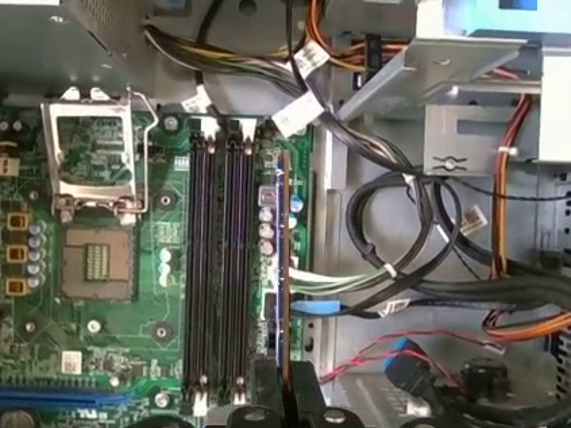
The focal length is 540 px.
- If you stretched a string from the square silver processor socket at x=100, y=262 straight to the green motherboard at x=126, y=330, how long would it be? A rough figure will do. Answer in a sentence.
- In the real scene, the square silver processor socket at x=100, y=262 and the green motherboard at x=126, y=330 are separated by 4 cm, point to point.
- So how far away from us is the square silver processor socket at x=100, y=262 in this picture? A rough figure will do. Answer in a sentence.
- The camera sees the square silver processor socket at x=100, y=262 at a depth of 30 cm.
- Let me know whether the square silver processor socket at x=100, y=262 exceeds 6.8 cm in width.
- no
